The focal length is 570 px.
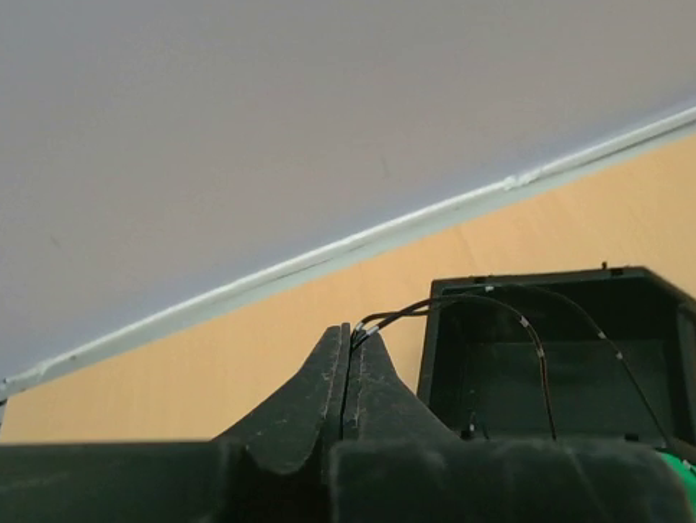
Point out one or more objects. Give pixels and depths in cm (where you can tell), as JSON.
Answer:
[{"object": "dark cable", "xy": [541, 356]}, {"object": "black bin", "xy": [597, 392], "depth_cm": 38.2}]

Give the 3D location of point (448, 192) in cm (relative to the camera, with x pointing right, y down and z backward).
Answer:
(9.8, -6.7, -54.6)

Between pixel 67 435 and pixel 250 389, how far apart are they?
0.196 m

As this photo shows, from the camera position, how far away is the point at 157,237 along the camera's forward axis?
20.99 inches

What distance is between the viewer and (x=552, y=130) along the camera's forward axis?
1.676ft

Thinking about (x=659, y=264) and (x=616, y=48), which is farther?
(x=616, y=48)

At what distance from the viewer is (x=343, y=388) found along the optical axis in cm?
10.1

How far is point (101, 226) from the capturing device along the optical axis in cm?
51.4

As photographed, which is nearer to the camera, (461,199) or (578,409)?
(578,409)

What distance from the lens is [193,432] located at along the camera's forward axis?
491 mm

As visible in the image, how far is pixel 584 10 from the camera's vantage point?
0.429 metres

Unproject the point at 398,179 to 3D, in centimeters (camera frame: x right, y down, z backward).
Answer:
(4.7, -7.6, -52.7)

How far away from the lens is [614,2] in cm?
42.8

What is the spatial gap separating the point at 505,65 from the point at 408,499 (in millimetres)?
474

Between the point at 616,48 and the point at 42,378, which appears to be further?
the point at 42,378

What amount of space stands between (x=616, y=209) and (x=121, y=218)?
16.97 inches

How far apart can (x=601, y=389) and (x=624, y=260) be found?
0.378ft

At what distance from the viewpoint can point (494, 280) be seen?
379 millimetres
